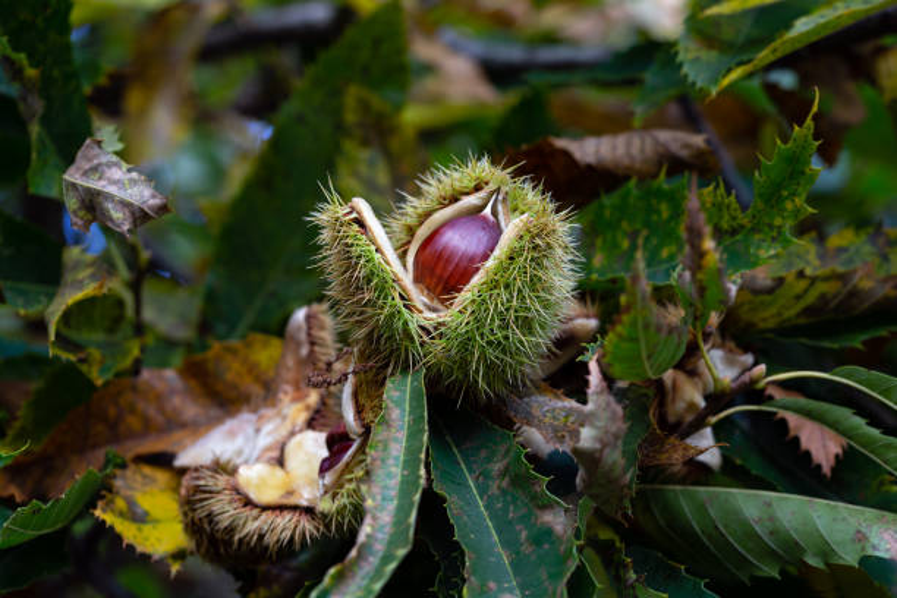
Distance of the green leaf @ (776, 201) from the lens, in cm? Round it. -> 27
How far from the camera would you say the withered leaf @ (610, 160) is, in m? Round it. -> 0.31
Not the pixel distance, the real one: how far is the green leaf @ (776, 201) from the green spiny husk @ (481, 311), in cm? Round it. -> 9
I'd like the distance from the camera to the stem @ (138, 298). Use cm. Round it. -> 34
